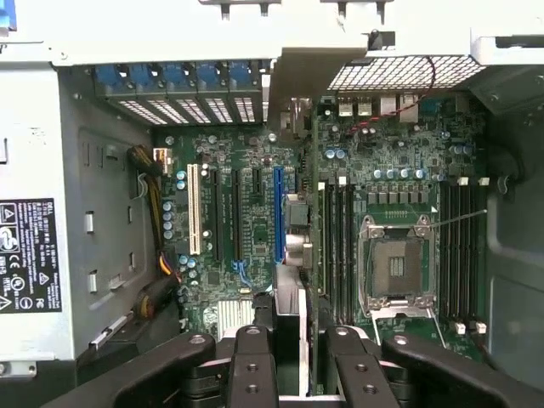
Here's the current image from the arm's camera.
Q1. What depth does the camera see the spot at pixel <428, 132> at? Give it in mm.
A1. About 329 millimetres from the camera.

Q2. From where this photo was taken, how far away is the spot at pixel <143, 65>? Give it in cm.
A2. 20.2 centimetres from the camera.

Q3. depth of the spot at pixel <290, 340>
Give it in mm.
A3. The spot at pixel <290, 340> sits about 116 millimetres away.

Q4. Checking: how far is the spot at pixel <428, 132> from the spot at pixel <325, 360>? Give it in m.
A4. Around 0.291 metres.

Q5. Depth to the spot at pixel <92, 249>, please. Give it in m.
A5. The camera is 0.213 metres from the spot at pixel <92, 249>.

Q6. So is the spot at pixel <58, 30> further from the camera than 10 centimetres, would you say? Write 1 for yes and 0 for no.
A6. 1

